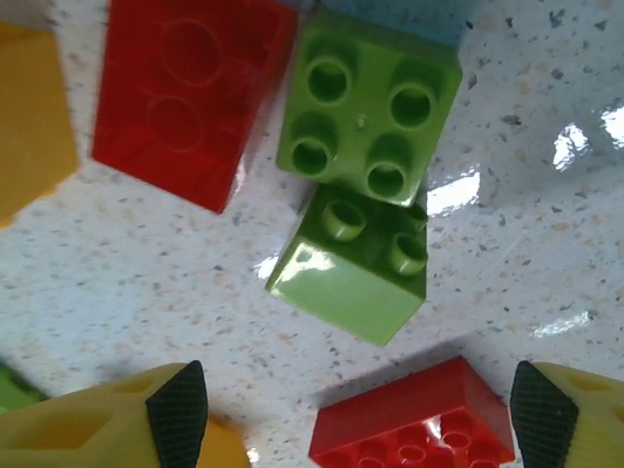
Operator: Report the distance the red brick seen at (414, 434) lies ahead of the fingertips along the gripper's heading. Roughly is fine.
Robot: Ignoring sideways offset, the red brick seen at (414, 434) is ahead of the fingertips along the gripper's pointing direction by 0.03 metres.
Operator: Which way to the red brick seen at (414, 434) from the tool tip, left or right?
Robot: Compared with the jaws, the red brick seen at (414, 434) is off to the right.
